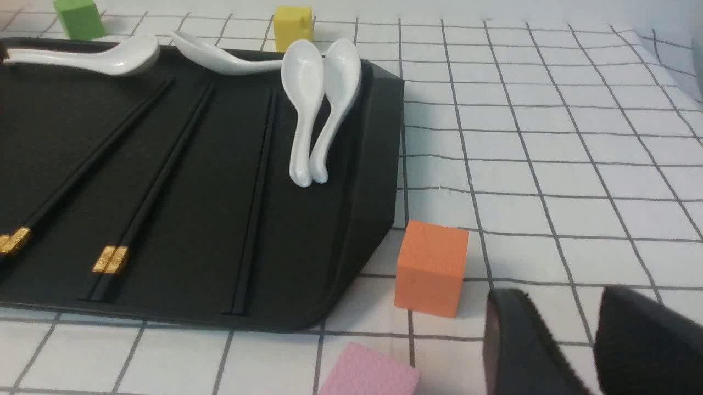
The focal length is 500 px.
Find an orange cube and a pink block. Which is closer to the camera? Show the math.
Orange cube: pixel (430, 268), depth ≈ 27.3 cm
Pink block: pixel (368, 375), depth ≈ 23.5 cm
Comparison: 23.5 < 27.3
Closer to the camera: pink block
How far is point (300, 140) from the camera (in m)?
0.389
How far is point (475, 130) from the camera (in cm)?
45.3
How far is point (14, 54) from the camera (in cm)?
50.3
